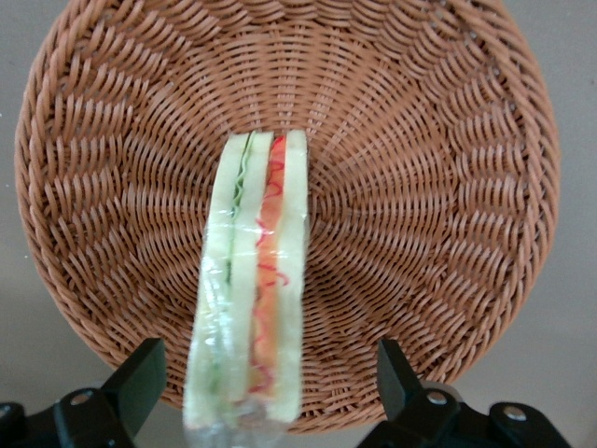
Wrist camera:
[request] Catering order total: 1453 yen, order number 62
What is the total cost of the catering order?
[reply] 1453 yen
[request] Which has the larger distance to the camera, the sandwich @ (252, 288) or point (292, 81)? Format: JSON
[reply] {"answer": "point (292, 81)"}
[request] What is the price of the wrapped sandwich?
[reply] Can't tell from the photo
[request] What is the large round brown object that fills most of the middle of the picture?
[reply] A woven wicker basket
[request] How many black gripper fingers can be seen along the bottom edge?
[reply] There are two black gripper fingers.
